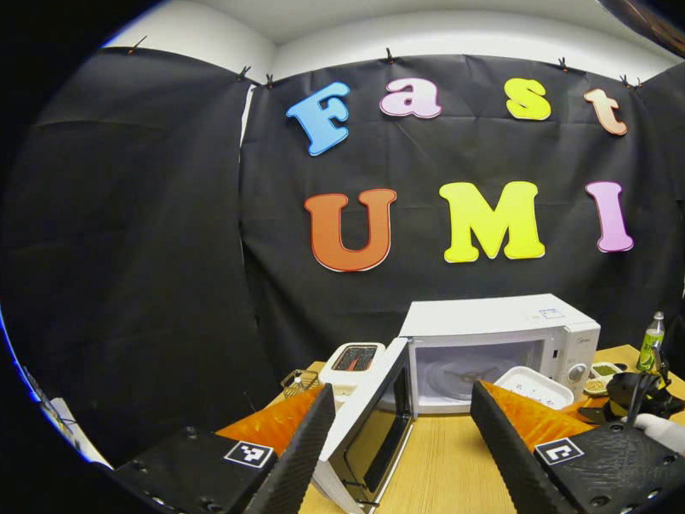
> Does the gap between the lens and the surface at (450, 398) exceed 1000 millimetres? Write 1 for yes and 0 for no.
0
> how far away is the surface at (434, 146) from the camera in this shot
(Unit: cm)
Roughly 80.9 centimetres.
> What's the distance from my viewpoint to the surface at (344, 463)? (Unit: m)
Roughly 0.209 metres.
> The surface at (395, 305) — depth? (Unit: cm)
Roughly 83.3 centimetres.
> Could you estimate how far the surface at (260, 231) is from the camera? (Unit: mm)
Roughly 935 millimetres.
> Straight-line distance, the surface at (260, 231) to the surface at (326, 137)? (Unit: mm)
Roughly 440 millimetres.
